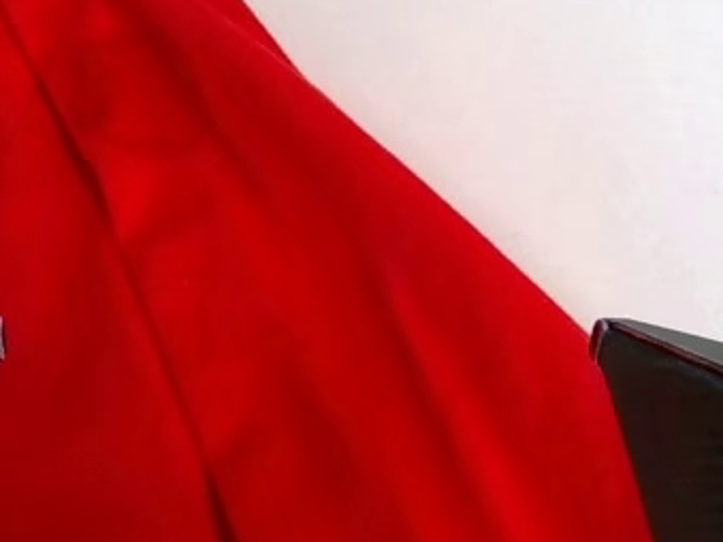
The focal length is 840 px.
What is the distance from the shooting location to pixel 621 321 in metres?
0.11

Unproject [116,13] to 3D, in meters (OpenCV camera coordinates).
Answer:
(-0.070, -0.074, 0.231)

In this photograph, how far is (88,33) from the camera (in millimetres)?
228

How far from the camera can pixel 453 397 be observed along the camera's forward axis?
169mm

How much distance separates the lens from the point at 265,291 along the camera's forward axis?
0.600 feet

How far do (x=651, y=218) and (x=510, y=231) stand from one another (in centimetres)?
3.6

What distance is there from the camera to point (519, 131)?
22.4cm

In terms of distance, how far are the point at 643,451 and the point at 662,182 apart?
13.7cm

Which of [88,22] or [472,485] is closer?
[472,485]

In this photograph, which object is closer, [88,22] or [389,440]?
[389,440]

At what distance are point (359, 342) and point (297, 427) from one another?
0.02 meters

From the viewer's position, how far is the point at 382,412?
16.7cm

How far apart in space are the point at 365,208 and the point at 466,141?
0.139 feet

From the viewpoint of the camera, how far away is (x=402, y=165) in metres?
0.20

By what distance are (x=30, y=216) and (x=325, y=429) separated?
89 mm

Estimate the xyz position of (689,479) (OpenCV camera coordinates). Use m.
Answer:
(0.031, 0.020, 0.085)

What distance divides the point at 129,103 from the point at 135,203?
1.38 inches

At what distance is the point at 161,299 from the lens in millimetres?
179

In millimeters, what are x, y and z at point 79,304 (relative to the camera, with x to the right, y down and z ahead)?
(-62, 7, 179)

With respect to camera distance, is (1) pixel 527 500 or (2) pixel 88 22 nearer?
(1) pixel 527 500

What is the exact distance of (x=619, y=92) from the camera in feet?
0.78
